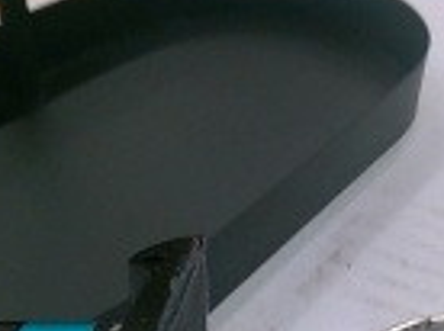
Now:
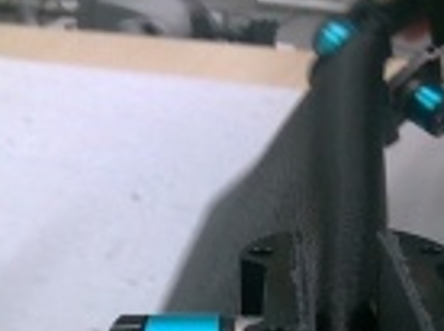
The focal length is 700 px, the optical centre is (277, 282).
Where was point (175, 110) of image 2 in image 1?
out of view
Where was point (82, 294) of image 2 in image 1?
out of view
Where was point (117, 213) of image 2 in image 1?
out of view
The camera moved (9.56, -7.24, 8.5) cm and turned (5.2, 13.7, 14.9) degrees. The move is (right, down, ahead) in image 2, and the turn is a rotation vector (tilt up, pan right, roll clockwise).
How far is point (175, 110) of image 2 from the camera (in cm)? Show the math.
Same point in image 1: out of view, so can't triangulate
Depth by eye ≈ 38.5 cm
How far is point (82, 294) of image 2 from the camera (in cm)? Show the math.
Same point in image 1: out of view, so can't triangulate
Depth by eye ≈ 25.8 cm
